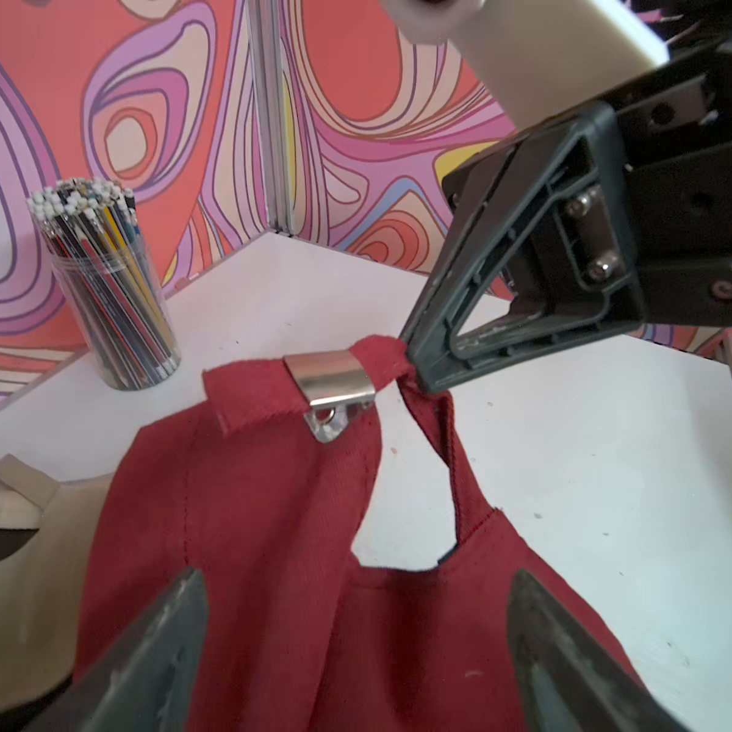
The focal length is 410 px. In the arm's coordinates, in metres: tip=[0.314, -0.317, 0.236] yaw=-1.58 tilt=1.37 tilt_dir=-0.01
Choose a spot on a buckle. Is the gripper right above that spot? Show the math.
Buckle: pixel (333, 382)
Spot straight below the gripper: (349, 619)
Error right in the picture: about -0.005 m
Error up in the picture: about 0.031 m
Picture right, in the arm's axes = (cos(yaw), sin(yaw)) = (cos(-1.58), sin(-1.58)) = (-0.009, -1.000)
Picture up, in the arm's axes = (-sin(yaw), cos(yaw)) = (1.000, -0.009)
Move = error right * picture right + error up * picture up = -0.005 * (-0.009, -1.000) + 0.031 * (1.000, -0.009) = (0.031, 0.005) m
New position = tip + move = (0.314, -0.317) + (0.031, 0.005) = (0.345, -0.312) m
Length of the move = sqrt(0.031^2 + 0.005^2) = 0.031 m
Lined up (within 0.02 m)? 0.031 >= 0.02, so no
